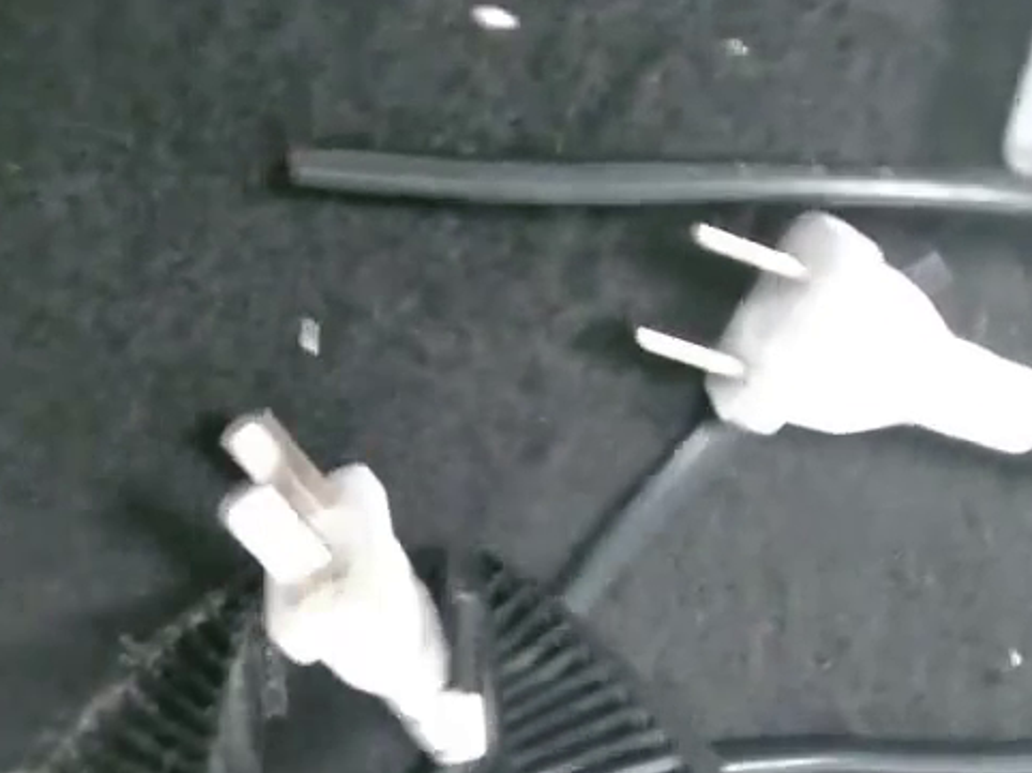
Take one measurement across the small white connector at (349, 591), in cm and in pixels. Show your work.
True span ≈ 1.7 cm
Opposite edges: (268, 629), (410, 564)
Apparent span = √((410 - 268)² + (629 - 564)²) = 156 px
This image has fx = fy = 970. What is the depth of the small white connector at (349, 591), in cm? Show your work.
Distance = focal length × true span / apparent span = 970 × 1.7 / 156 = 10.6 cm
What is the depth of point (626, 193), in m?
0.109
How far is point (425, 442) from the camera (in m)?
0.115
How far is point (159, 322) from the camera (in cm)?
10.1
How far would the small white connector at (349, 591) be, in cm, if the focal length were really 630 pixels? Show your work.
Distance = focal length × true span / apparent span = 630 × 1.7 / 156 = 6.9 cm
